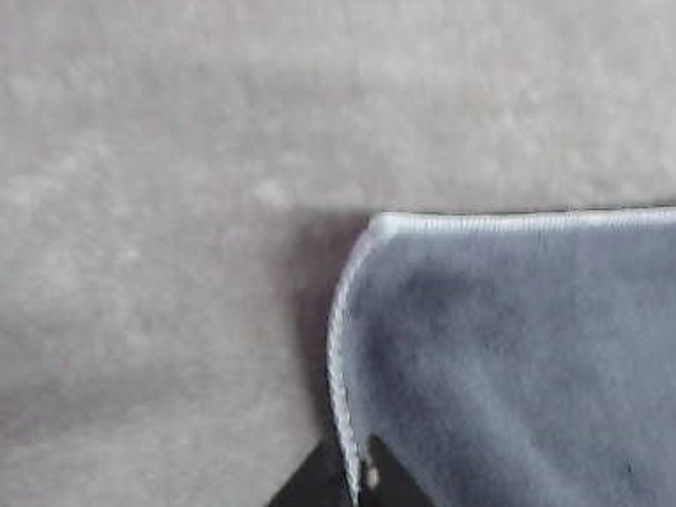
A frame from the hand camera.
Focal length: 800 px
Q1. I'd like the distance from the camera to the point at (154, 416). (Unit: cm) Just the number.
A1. 22.4

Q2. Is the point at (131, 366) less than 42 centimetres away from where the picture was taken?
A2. Yes.

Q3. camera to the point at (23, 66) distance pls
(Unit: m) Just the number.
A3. 0.242

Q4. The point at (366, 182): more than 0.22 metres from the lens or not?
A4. Yes.

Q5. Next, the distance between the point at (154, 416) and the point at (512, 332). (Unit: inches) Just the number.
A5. 5.4

